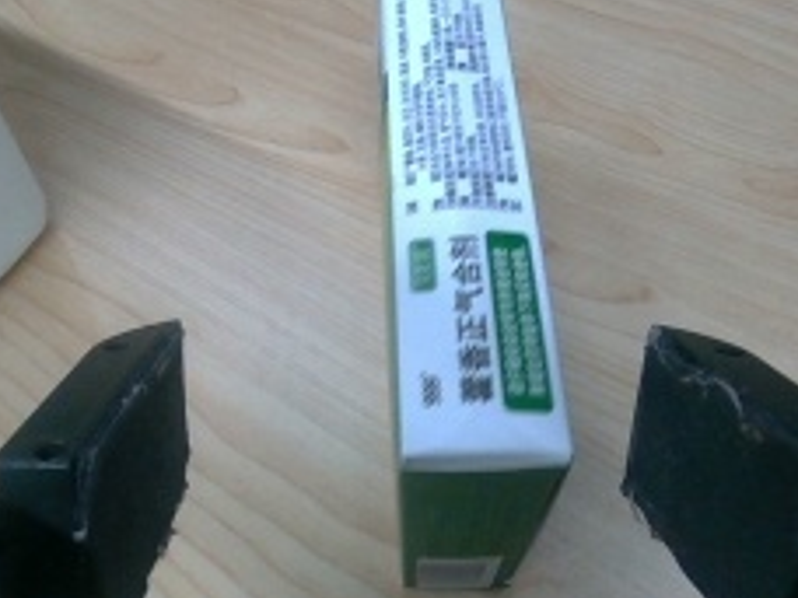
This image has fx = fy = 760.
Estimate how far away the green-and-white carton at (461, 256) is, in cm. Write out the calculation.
Actual size ≈ 2.6 cm
Opposite edges: (393, 261), (540, 252)
Size in pixels = √((540 - 393)² + (261 - 252)²) = 147 px
Depth = focal length · actual size / size in pixels = 760 · 2.6 / 147 = 13.4 cm
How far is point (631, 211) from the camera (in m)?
0.256
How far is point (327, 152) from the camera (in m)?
0.278
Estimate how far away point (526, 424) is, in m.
0.121
